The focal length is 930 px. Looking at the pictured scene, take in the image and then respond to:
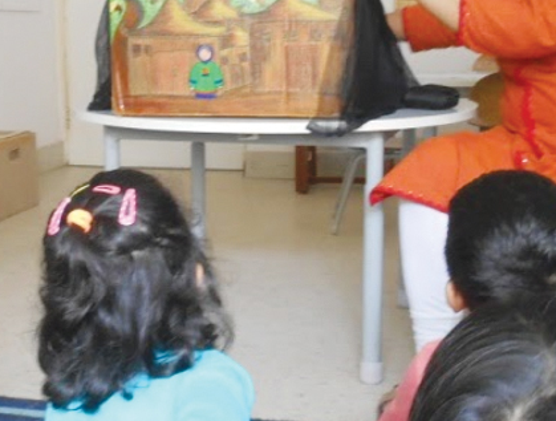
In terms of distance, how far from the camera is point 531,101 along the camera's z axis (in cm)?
185

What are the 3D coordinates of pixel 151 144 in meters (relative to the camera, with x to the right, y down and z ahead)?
(-0.67, -0.35, 4.92)

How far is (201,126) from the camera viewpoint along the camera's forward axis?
73.6 inches

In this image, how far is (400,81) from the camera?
2.02m

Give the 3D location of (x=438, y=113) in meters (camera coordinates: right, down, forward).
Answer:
(0.34, -0.21, 1.99)

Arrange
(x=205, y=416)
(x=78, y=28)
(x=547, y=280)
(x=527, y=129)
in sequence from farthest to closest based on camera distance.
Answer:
(x=78, y=28)
(x=527, y=129)
(x=547, y=280)
(x=205, y=416)

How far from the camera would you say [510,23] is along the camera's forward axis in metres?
1.72

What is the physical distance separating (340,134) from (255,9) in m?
0.31

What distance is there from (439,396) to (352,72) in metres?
1.27

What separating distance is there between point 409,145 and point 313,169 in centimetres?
173

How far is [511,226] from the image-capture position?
1234 mm

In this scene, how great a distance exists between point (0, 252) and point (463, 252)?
2291 millimetres

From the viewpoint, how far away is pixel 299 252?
10.7 feet

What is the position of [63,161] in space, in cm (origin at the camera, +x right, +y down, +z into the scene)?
(-119, -27, 511)

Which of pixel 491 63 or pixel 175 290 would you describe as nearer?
pixel 175 290

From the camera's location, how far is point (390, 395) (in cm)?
166

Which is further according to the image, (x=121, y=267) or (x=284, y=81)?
(x=284, y=81)

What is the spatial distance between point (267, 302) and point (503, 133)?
3.29 feet

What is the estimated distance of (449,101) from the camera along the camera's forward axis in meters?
2.03

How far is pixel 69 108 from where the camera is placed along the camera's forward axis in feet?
16.7

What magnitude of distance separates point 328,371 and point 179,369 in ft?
3.77

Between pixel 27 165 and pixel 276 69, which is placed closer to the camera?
pixel 276 69

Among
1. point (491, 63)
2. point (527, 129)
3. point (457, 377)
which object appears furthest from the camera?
point (491, 63)
